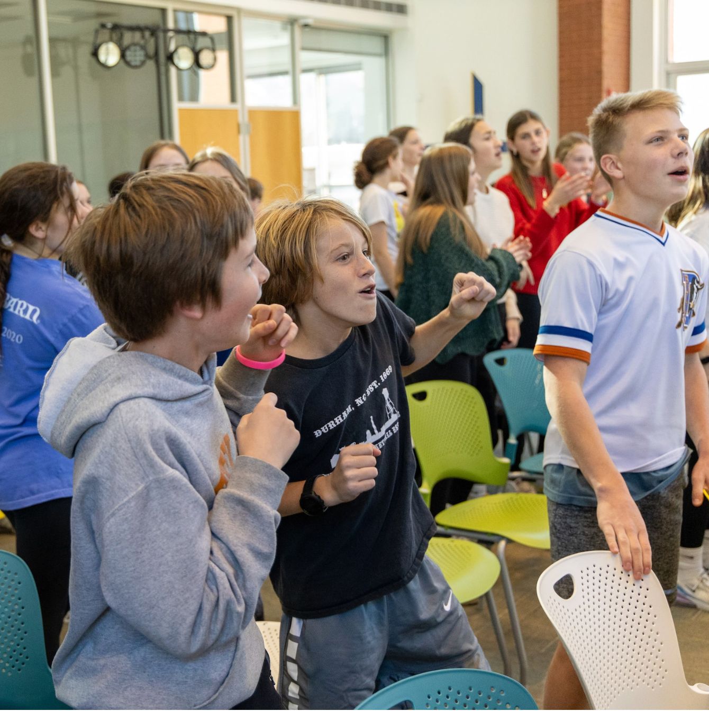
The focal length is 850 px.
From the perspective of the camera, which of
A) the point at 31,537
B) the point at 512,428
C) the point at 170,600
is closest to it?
the point at 170,600

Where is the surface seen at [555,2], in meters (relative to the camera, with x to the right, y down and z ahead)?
(2.33, -4.09, 9.80)

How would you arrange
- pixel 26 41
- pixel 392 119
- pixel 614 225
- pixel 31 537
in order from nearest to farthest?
pixel 614 225
pixel 31 537
pixel 26 41
pixel 392 119

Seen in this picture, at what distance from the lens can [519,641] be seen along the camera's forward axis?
2492 millimetres

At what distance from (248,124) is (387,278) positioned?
449cm

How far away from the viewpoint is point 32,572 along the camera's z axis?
2092 mm

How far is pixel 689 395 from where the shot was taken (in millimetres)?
1971

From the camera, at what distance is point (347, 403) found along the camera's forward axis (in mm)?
1522

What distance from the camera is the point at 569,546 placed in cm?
184

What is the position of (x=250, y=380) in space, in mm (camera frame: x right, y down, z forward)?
(-169, 41, 1376)

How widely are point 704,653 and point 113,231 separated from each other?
2431 millimetres

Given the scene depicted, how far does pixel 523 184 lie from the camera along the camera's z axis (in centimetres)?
457

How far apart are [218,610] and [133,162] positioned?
22.3ft

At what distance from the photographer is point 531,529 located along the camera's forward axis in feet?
8.54

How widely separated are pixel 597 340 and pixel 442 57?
8.40m

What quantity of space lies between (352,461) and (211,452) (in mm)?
255

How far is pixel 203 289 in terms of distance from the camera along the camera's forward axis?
1091mm

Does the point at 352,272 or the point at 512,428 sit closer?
the point at 352,272

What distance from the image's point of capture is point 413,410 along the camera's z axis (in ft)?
9.27

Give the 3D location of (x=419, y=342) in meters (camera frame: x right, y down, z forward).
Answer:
(0.13, -0.03, 1.76)

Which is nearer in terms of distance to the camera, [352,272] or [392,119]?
[352,272]

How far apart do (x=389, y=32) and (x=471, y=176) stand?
21.6 feet

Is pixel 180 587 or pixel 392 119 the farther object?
pixel 392 119
